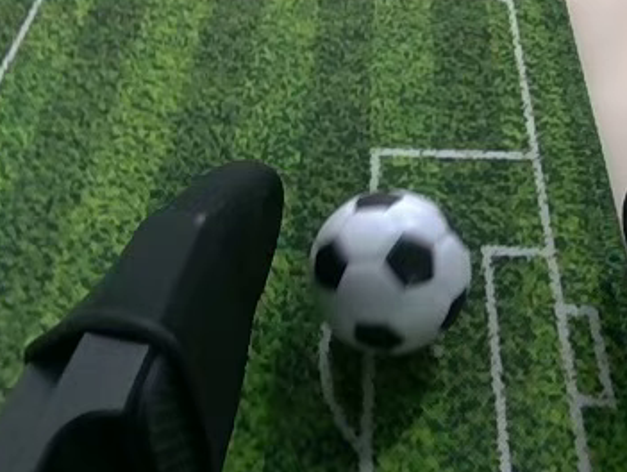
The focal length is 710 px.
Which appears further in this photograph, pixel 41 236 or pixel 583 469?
pixel 41 236

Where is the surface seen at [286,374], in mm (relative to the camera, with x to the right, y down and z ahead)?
(-4, 21, 110)

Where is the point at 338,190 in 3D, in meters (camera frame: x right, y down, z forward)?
(0.005, -0.009, 0.131)

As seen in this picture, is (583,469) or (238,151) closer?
(583,469)

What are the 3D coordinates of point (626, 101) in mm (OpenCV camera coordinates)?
(64, -28, 137)

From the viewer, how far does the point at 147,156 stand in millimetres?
141

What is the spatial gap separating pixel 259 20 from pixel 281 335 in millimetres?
80

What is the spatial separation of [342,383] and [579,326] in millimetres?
38

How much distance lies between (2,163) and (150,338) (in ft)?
0.302

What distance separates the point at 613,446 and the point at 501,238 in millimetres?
38

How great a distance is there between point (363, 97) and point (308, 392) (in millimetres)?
63

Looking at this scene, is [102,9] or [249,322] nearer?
[249,322]

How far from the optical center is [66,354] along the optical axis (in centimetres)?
6.9

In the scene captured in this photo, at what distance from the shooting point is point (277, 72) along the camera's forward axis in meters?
0.150

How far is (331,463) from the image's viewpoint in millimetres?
102

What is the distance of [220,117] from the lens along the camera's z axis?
0.145 meters

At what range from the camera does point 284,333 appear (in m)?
0.114

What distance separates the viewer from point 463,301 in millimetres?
103

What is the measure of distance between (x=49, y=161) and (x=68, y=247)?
0.073ft

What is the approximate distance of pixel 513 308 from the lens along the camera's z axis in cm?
11.2

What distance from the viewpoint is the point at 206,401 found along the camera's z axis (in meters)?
0.075
